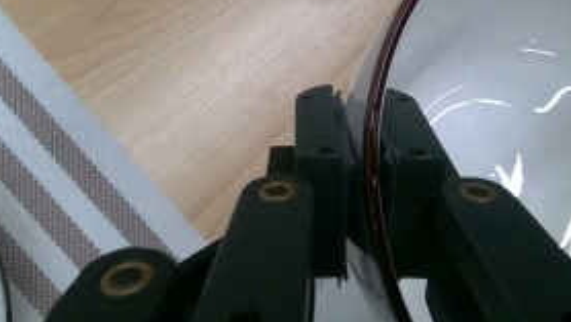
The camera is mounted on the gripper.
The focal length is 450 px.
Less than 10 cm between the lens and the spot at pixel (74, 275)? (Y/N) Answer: N
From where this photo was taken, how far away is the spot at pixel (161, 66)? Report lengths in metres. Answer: approx. 0.223 m
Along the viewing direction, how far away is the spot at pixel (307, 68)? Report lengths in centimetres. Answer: approx. 23.1 cm
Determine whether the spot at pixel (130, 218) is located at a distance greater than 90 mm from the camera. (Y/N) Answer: Y
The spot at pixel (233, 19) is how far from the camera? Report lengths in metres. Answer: approx. 0.230 m
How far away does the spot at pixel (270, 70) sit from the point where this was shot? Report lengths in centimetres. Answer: approx. 22.9 cm
